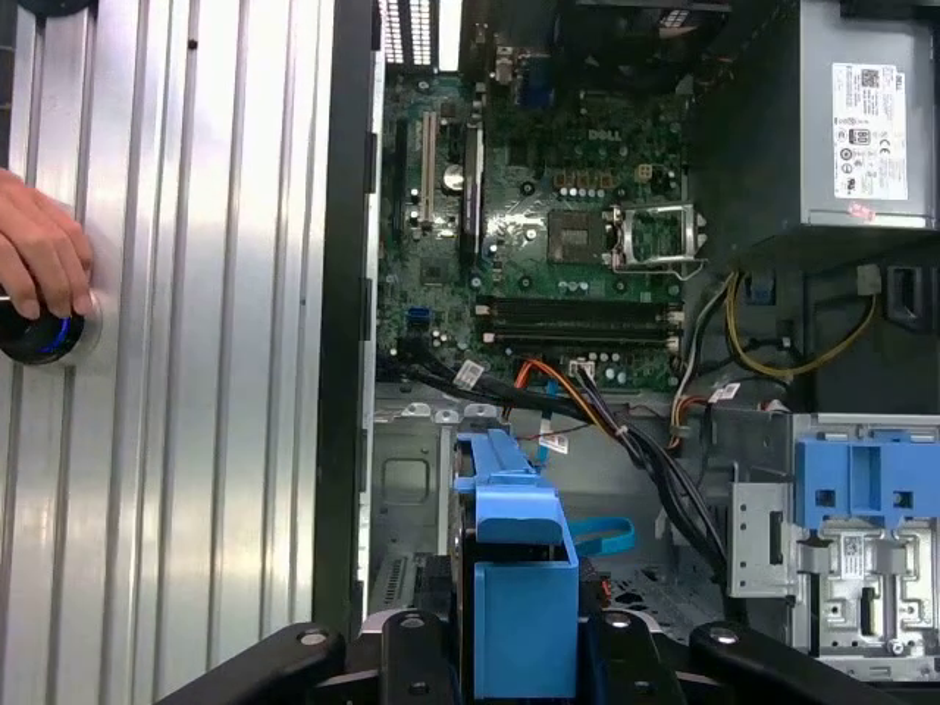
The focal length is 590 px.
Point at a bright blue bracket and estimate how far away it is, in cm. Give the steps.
Pixel: (879, 478)
Edges: (867, 440), (868, 519)
Span in the image = sqrt((868 - 867)^2 + (519 - 440)^2) = 79 px
Physical span: about 4.1 cm
Depth = focal length * physical span / span in the image = 590 * 4.1 / 79 = 30.6 cm
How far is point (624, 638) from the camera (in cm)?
10.9
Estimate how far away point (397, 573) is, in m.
0.409
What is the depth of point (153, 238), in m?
0.463
